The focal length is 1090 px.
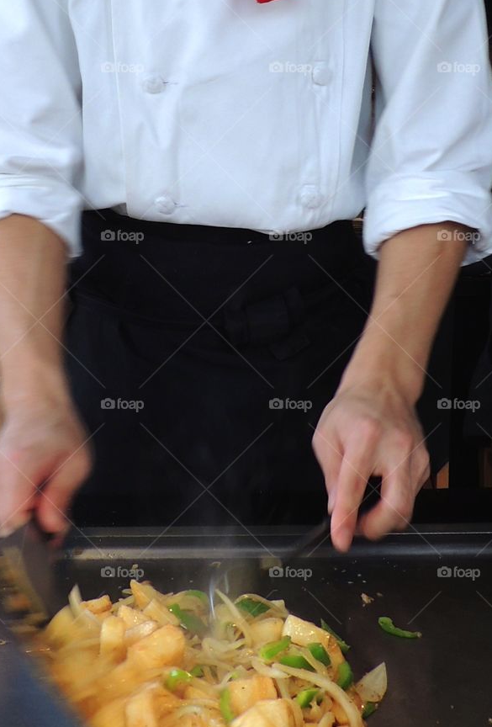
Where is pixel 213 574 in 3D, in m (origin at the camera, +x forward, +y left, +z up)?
(1.51, 0.05, -0.29)

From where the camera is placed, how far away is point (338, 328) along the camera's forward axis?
1.73 m

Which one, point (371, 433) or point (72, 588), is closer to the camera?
point (371, 433)

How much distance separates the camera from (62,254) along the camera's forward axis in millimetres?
1411

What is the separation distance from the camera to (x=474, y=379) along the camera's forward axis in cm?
425

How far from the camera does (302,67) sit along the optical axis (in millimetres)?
1573

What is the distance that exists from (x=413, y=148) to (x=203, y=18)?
36cm

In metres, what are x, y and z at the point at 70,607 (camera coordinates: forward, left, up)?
(1.36, 0.22, -0.31)

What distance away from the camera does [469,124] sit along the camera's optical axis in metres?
1.49

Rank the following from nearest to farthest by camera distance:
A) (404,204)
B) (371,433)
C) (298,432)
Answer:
(371,433)
(404,204)
(298,432)

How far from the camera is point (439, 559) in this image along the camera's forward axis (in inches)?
62.3

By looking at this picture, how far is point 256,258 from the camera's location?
163 cm

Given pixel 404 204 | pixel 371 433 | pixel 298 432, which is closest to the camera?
pixel 371 433

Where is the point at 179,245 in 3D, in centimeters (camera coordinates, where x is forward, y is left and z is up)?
(162, 10, 18)

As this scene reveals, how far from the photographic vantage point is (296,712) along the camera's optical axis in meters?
1.13

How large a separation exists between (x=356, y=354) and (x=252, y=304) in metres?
0.36

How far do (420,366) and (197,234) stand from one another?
45 cm

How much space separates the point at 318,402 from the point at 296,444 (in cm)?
8

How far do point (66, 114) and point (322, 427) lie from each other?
63 centimetres

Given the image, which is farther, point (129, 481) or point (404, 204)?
point (129, 481)

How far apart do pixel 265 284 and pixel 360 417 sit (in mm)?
522

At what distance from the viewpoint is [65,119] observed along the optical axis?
151cm
